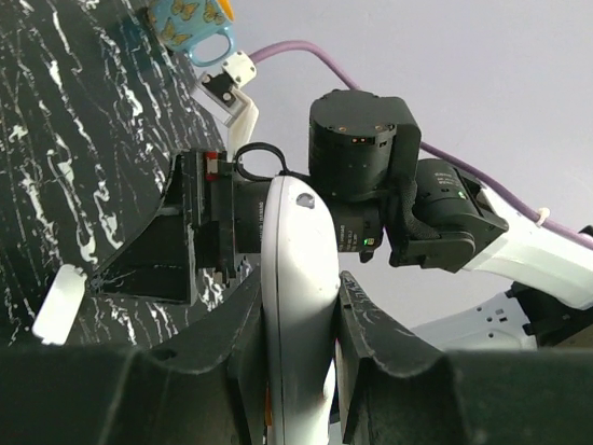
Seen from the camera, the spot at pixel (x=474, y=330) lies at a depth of 47.0 centimetres.
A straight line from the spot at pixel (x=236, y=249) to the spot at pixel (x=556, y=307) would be 34.7 centimetres long.
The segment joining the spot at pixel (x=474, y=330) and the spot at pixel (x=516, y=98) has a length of 47.0 centimetres.
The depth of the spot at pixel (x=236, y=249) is 30.1 centimetres.
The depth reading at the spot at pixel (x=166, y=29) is 67.2 centimetres.
